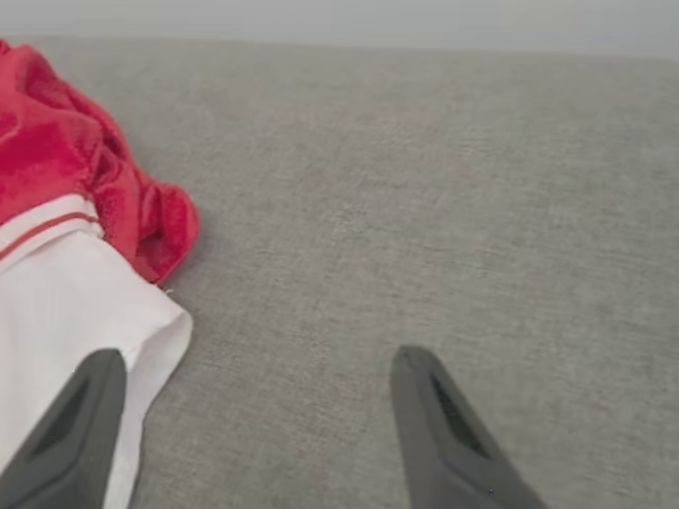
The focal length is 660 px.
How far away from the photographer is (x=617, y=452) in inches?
7.29

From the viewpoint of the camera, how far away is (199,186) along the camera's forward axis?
0.28m

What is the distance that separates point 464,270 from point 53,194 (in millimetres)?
142

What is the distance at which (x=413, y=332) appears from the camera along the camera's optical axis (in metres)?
0.22

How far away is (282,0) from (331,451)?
0.38m

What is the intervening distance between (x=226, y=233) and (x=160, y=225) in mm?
28

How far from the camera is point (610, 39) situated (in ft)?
1.44

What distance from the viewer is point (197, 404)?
0.21m

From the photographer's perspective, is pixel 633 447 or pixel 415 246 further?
pixel 415 246

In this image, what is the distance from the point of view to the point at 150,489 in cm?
19.3

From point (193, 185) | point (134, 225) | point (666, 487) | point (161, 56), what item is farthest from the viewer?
point (161, 56)

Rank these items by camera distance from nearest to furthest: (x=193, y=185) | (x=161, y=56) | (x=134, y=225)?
1. (x=134, y=225)
2. (x=193, y=185)
3. (x=161, y=56)

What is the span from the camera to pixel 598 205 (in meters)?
0.24

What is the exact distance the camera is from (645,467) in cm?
18.2

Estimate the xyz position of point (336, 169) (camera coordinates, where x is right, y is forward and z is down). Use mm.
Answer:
(-2, 278, -35)

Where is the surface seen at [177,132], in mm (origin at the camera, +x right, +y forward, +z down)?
(-80, 316, -60)

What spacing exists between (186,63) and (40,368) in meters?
0.23

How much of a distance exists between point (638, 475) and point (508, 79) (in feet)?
0.62

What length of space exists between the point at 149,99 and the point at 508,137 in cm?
18.5

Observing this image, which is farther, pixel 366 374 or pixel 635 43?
pixel 635 43

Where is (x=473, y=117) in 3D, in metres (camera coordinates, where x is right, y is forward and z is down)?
(0.056, 0.292, -0.058)

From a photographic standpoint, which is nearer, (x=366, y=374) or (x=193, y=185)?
(x=366, y=374)

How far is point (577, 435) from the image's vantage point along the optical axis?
189mm
